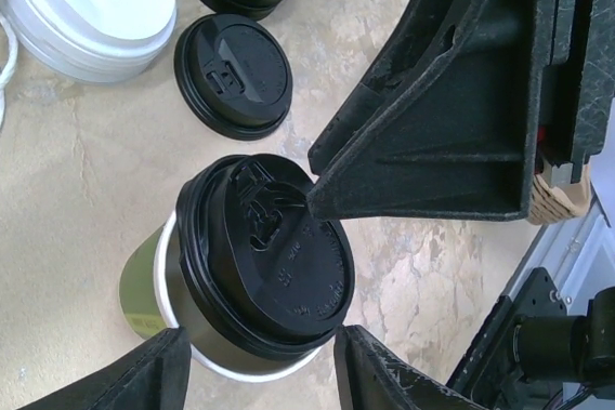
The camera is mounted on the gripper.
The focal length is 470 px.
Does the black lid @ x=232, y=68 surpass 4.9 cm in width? Yes.
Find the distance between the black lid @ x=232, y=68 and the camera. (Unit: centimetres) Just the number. 31.6
